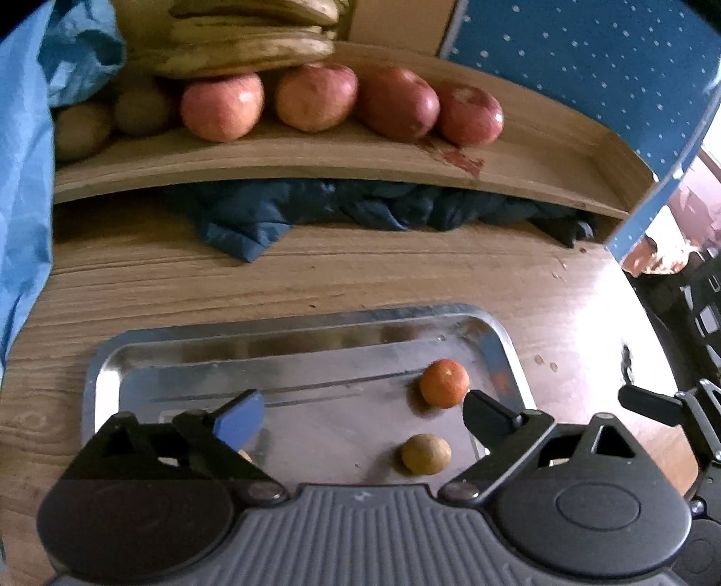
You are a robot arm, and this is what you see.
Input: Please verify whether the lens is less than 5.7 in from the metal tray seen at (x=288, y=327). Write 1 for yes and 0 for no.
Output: 0
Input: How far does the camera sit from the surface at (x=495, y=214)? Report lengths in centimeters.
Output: 32.4
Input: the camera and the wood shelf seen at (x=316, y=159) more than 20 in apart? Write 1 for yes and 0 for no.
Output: 0
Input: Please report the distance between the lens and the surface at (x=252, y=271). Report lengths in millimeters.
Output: 245
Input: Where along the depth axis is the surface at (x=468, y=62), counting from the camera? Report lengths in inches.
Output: 10.3
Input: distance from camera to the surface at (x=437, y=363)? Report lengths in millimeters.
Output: 216
